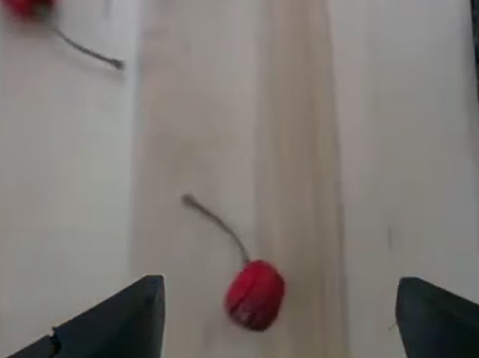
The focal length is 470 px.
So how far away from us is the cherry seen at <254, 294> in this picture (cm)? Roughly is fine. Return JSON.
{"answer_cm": 15}
